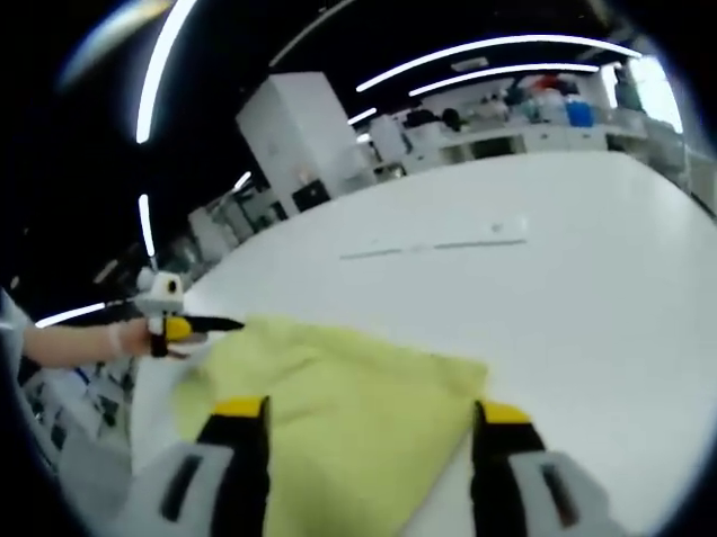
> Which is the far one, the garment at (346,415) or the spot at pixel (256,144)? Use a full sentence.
Checking the garment at (346,415) against the spot at pixel (256,144), the farther from the camera turns out to be the spot at pixel (256,144).
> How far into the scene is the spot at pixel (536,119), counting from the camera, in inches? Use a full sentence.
Measured from the camera, the spot at pixel (536,119) is 126.9 in away.
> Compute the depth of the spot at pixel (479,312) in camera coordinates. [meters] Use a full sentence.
The spot at pixel (479,312) appears at a camera distance of 0.173 m.
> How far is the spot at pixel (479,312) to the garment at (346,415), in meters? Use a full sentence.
The spot at pixel (479,312) and the garment at (346,415) are 0.131 m apart.
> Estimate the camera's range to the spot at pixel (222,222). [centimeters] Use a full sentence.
The spot at pixel (222,222) is at a depth of 543.5 cm.
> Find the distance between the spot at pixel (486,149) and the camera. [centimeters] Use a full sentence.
Relative to the camera, the spot at pixel (486,149) sits at a depth of 243.2 cm.
